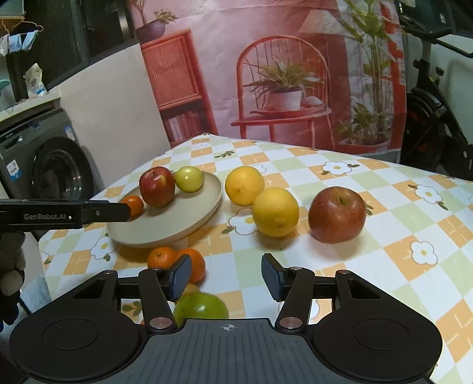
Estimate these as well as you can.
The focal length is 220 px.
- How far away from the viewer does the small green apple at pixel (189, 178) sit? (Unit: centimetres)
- 36.1 centimetres
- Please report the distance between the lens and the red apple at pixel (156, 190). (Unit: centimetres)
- 33.2 centimetres
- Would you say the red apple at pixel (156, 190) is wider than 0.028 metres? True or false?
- true
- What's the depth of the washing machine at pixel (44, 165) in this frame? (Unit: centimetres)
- 83.9 centimetres
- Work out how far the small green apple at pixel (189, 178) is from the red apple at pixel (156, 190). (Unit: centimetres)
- 6.0 centimetres
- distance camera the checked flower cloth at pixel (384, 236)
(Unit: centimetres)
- 21.4 centimetres
